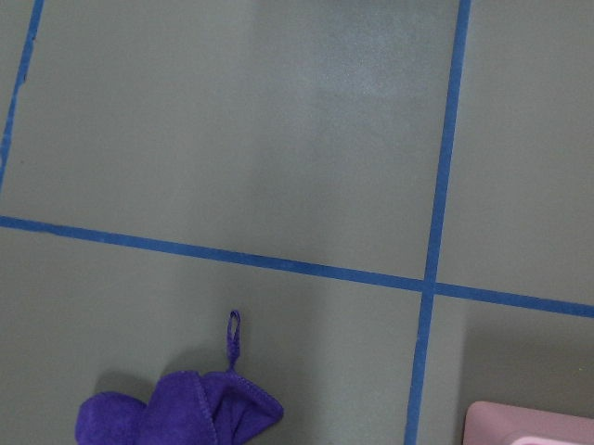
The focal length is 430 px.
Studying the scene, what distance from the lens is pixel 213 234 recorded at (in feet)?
1.238

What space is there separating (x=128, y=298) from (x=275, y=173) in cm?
17.0

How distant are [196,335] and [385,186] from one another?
0.681 ft

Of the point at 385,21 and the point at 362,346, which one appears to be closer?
the point at 362,346

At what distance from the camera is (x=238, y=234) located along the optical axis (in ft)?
1.232

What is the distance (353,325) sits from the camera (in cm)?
36.0

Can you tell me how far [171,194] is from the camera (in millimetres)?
384

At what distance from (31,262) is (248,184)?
8.28 inches

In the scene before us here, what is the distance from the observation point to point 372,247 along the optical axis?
0.365m

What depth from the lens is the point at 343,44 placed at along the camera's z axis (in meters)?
0.385

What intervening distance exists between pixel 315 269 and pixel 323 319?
0.043m

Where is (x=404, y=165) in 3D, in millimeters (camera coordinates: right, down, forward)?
(91, -48, 370)

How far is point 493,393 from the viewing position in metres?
0.346

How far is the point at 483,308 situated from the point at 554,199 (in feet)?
0.357

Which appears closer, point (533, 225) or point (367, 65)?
point (533, 225)

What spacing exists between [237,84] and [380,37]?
13.5 centimetres

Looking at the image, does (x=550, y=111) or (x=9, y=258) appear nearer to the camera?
(x=550, y=111)

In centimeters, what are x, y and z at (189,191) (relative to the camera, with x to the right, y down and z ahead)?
(-9.7, -2.7, 38.3)

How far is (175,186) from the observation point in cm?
38.4

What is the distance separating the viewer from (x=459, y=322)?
0.354m

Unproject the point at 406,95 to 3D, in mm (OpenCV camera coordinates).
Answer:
(94, -110, 376)
